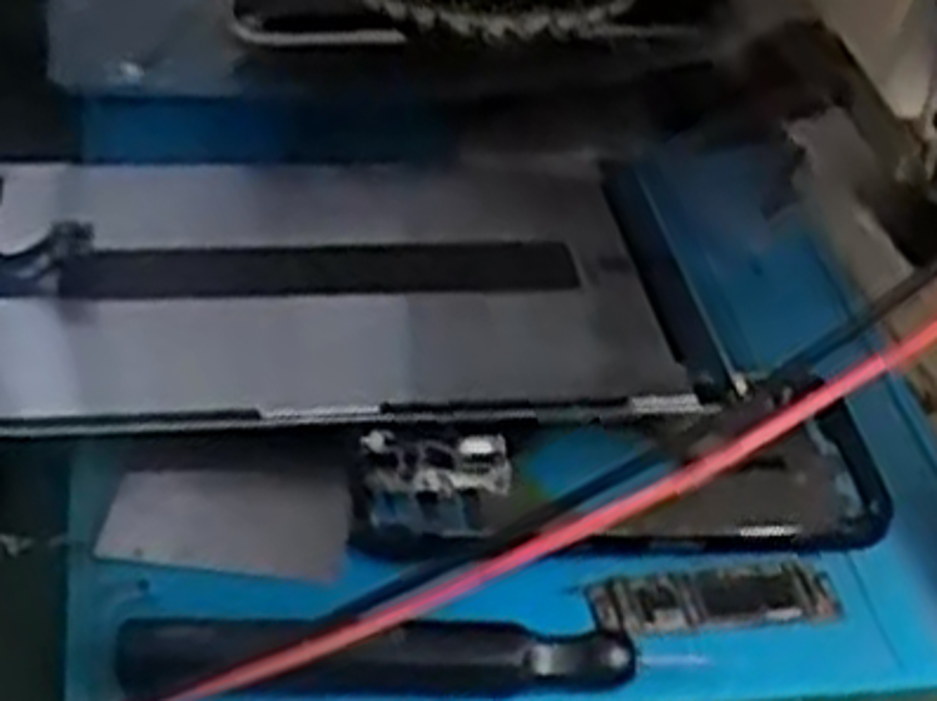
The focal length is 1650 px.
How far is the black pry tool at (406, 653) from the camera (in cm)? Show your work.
Edge pixels: (112, 656), (635, 656)
Real size across the view ≈ 12.5 cm
Size in the image = 635 - 112 = 523 px
Depth = focal length * real size / size in the image = 1650 * 12.5 / 523 = 39.4 cm
